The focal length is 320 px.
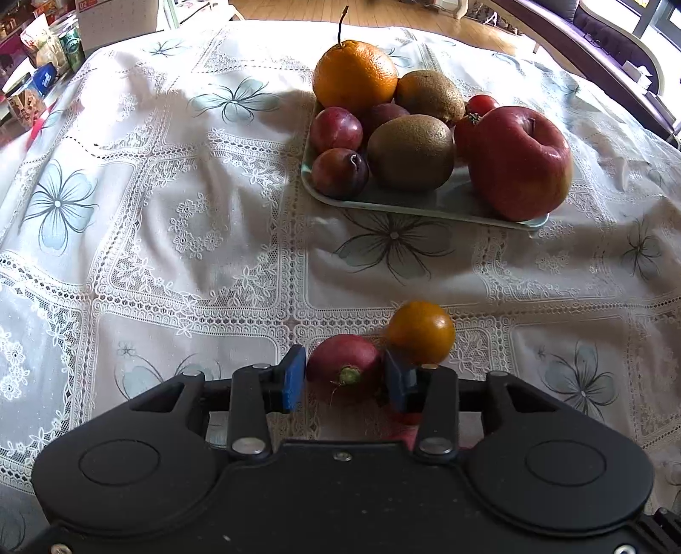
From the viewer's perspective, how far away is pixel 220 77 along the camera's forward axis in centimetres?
25.1

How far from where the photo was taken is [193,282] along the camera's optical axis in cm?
19.2

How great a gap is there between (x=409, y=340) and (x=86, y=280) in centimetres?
20.9

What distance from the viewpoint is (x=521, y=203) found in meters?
0.176

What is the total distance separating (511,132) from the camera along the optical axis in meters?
0.159

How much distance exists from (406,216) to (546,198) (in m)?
0.094

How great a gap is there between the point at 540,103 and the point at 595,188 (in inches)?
9.01

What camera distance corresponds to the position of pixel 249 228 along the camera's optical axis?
0.197 m

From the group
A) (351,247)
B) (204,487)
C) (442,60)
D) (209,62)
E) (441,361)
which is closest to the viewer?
(204,487)

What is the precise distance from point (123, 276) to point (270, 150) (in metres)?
0.135

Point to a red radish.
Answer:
(343, 369)

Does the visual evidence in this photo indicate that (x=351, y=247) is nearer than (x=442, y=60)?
Yes

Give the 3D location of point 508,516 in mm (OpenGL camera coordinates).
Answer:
(28, -41, -37)

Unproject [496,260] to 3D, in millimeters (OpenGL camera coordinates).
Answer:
(111, 13, -211)

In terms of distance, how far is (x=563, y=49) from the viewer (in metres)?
0.818

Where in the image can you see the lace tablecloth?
(179, 222)

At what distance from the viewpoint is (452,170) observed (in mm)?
199

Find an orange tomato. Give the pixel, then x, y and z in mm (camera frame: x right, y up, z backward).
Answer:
(420, 333), at (41, -29, -163)

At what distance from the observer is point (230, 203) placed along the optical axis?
0.632ft

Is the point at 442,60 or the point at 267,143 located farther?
the point at 442,60
